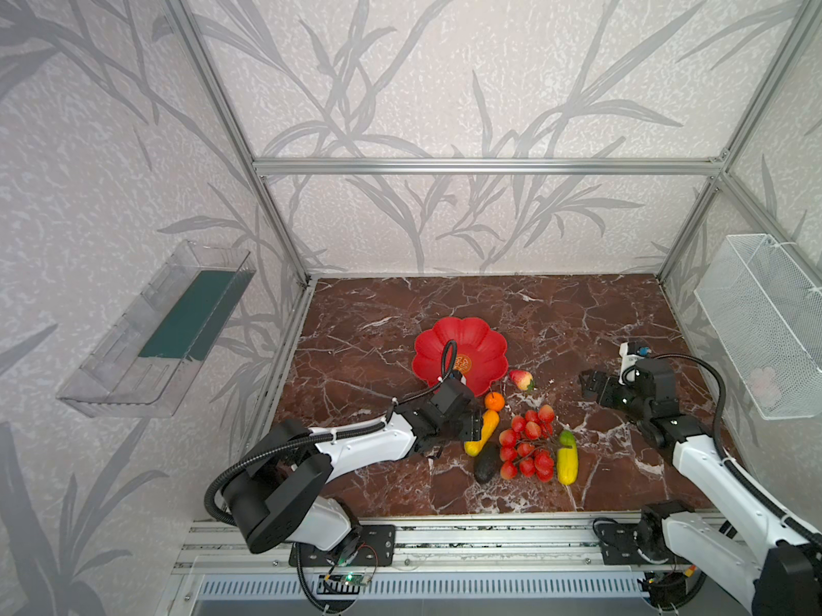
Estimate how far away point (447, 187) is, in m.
1.034
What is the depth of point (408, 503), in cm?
80.9
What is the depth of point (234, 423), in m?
0.924
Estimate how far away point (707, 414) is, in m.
0.944
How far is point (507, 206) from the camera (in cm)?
108.8
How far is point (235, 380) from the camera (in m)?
0.930
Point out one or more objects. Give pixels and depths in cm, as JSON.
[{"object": "red fake peach", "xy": [524, 380], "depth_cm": 94.9}]
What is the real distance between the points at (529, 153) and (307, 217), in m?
0.651
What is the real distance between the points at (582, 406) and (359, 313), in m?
0.684
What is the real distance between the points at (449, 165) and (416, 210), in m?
0.181
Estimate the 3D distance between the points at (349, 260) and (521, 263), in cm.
56.2
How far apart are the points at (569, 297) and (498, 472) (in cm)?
59.2
